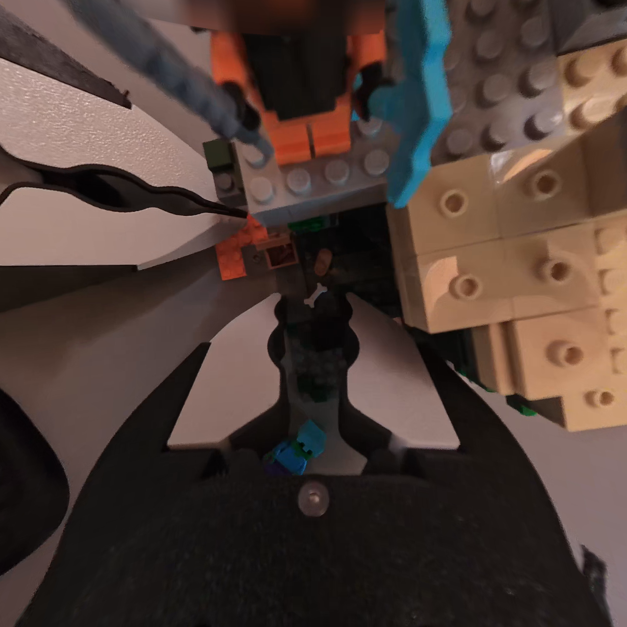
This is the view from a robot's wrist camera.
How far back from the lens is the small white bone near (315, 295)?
roughly 146 millimetres
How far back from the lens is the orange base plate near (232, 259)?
roughly 153 millimetres
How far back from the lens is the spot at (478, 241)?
roughly 51 millimetres
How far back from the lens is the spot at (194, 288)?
roughly 160 millimetres
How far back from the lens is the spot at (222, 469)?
roughly 65 millimetres
